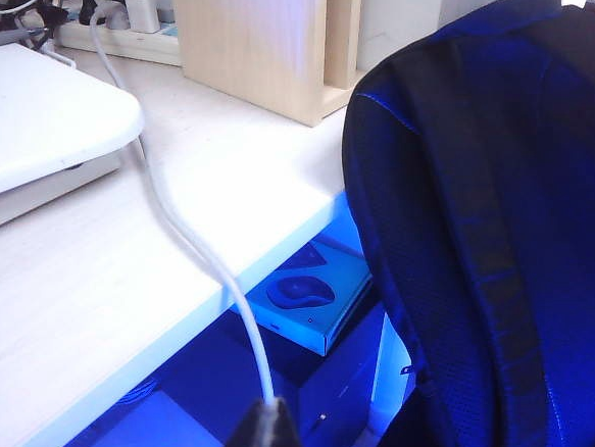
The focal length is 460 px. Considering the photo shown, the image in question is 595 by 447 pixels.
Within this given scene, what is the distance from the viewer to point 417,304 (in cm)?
36.1

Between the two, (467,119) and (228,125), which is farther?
(228,125)

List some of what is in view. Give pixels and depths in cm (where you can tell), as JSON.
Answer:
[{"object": "desk", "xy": [136, 256], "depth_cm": 32.8}, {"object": "white cable", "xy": [242, 297]}, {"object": "blue box", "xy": [307, 303], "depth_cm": 65.2}]

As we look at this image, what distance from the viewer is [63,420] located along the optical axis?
0.25m

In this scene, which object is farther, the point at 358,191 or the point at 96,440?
the point at 96,440

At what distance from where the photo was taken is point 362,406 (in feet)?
2.90

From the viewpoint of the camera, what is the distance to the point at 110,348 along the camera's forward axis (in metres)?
0.27

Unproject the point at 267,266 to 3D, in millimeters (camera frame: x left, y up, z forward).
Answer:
(22, -32, 340)

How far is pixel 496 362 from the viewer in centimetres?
35.7

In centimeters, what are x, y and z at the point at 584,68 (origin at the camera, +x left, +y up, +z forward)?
(-22.8, 12.3, 36.2)

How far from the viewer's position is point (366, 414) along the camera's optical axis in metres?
0.94

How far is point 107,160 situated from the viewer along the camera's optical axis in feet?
1.26

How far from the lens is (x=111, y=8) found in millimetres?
616

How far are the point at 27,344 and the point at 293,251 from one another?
18.2cm

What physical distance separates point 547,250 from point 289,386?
1.173 ft

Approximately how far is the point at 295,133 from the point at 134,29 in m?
0.30

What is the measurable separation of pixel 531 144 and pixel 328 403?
0.48m

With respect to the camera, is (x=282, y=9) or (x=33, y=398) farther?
(x=282, y=9)
